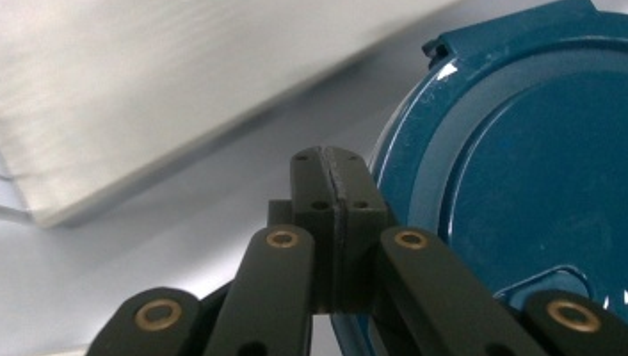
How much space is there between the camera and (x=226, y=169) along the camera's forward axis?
0.528ft

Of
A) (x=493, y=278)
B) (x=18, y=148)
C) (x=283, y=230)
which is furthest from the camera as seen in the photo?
(x=18, y=148)

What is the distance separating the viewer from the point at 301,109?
6.76 inches

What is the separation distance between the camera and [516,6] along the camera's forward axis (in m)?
0.201

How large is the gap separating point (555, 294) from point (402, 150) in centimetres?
5.1

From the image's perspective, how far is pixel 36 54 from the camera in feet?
0.483

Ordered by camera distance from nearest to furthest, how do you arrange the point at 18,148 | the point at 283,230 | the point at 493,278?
the point at 283,230
the point at 493,278
the point at 18,148

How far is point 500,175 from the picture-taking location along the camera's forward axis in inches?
4.16

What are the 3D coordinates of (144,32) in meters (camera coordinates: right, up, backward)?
(-0.069, 0.059, -0.155)

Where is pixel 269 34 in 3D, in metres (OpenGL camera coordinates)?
(-0.019, 0.060, -0.163)

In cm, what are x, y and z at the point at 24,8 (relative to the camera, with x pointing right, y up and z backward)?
(-11.6, 6.8, -15.1)

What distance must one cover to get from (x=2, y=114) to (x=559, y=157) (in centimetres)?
18.8

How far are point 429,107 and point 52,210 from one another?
133mm

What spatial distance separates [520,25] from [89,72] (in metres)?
0.151

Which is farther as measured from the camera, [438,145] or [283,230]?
[438,145]

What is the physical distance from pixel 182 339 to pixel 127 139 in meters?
0.111

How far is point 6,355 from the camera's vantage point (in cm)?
13.3

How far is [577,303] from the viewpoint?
6.4 cm

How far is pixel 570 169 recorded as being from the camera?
0.108m

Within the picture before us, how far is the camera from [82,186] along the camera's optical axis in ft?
0.454

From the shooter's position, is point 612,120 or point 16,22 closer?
point 612,120

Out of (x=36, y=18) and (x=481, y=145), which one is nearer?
(x=481, y=145)

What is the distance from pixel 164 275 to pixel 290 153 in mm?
71
